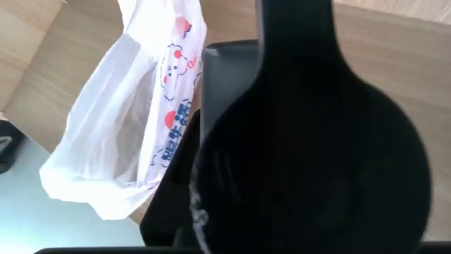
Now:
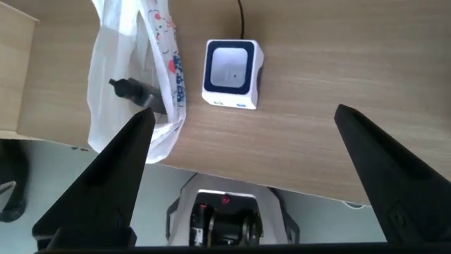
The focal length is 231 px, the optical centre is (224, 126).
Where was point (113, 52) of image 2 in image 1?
[124, 69]
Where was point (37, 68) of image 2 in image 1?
[47, 52]
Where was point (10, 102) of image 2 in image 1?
[7, 79]
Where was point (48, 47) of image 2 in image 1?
[65, 34]
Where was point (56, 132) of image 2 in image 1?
[37, 132]
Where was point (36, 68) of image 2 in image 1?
[46, 52]
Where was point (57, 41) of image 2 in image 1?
[76, 30]
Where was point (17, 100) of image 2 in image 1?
[16, 79]
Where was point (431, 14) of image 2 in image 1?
out of view
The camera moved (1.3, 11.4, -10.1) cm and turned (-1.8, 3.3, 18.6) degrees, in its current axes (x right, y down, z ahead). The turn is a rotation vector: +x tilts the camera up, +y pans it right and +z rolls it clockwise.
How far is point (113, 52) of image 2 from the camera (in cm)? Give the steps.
In image 1: (124, 69)
Lens distortion: small
Corrected for the turn = (124, 69) rotated by (1.8, -3.3, -18.6) degrees = (93, 98)
Shift in y = 98 - 52 = 46 px
Pixels from centre = 98 - 126 = -28 px
Depth = (focal length * move down - pixels from centre * move ahead) / shift = (231 * 11.4 - (-28) * (-10.1)) / 46 = (2633.4 - 282.8) / 46 = 2350.6 / 46 = 51.1 cm
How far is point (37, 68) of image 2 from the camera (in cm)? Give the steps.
In image 1: (47, 52)
Lens distortion: small
Corrected for the turn = (47, 52) rotated by (1.8, -3.3, -18.6) degrees = (7, 106)
Shift in y = 106 - 68 = 38 px
Pixels from centre = 106 - 126 = -20 px
Depth = (focal length * move down - pixels from centre * move ahead) / shift = (231 * 11.4 - (-20) * (-10.1)) / 38 = (2633.4 - 202) / 38 = 2431.4 / 38 = 64.0 cm
